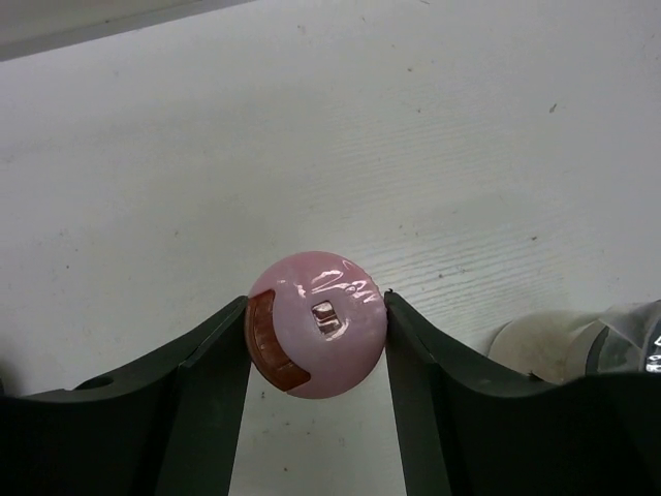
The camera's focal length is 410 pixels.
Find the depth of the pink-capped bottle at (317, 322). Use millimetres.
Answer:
Its depth is about 129 mm.
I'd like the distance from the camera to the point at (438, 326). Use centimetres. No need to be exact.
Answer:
Approximately 23 cm.
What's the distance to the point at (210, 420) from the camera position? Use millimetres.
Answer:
That's 96 mm.
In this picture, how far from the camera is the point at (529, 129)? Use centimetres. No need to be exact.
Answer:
Roughly 26 cm from the viewpoint.
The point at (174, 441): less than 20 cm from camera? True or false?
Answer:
True
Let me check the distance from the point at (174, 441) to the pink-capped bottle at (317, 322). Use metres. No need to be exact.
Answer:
About 0.06 m apart.
